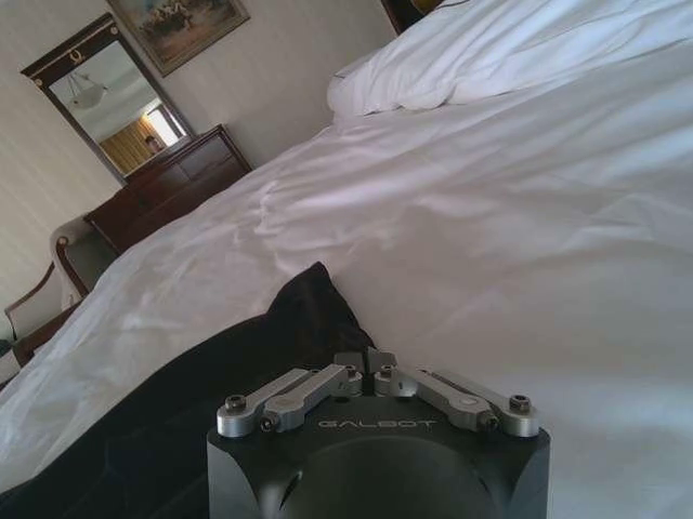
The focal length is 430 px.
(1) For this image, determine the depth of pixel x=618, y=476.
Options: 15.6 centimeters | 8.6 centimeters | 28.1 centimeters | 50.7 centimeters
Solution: 15.6 centimeters
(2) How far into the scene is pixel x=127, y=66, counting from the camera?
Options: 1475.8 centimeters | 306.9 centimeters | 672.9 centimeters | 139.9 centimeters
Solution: 306.9 centimeters
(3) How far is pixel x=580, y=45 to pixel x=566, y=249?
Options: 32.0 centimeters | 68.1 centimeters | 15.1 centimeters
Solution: 32.0 centimeters
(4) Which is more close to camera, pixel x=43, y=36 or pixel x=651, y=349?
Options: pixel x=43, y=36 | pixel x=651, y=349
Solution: pixel x=651, y=349
